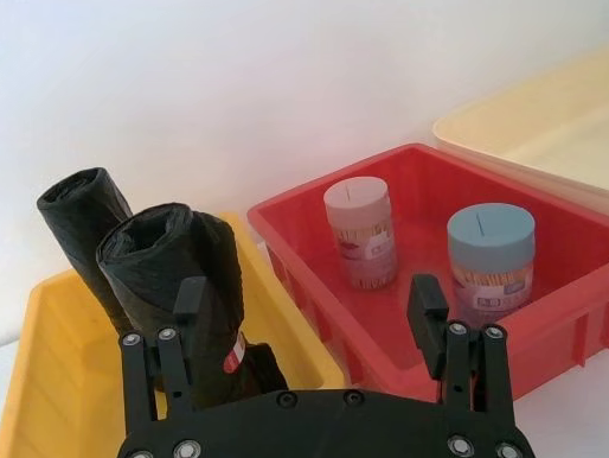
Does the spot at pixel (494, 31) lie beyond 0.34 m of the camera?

yep

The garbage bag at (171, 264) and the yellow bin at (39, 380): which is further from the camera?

the yellow bin

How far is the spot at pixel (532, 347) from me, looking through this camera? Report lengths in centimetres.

25.7 cm

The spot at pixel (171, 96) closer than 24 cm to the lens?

nope

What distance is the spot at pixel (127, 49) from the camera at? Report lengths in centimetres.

40.1 cm

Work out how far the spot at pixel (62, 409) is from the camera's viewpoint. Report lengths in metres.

0.316 m

